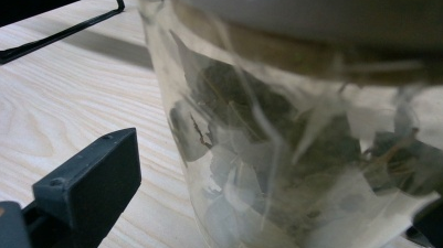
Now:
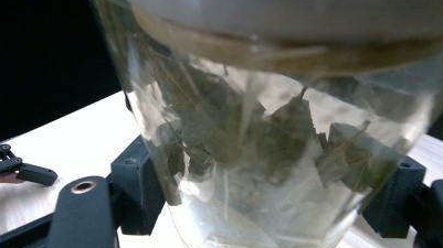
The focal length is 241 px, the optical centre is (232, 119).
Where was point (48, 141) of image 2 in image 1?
out of view
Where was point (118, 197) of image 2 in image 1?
on the gripper
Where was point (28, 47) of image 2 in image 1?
out of view
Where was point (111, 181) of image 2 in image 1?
on the gripper
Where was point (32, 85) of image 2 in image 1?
out of view
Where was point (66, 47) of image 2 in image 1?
out of view
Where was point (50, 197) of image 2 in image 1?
out of view
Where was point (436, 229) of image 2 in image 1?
on the gripper
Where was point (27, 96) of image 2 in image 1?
out of view
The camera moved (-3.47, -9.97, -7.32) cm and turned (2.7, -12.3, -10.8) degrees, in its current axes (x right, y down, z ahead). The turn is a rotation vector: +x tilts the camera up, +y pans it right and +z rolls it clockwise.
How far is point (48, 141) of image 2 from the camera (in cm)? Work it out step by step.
Same point in image 1: out of view, so can't triangulate
Depth by eye ≈ 38.2 cm
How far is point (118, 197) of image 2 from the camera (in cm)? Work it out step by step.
Same point in image 1: it moves with the camera, so can't triangulate
Depth by eye ≈ 6.6 cm
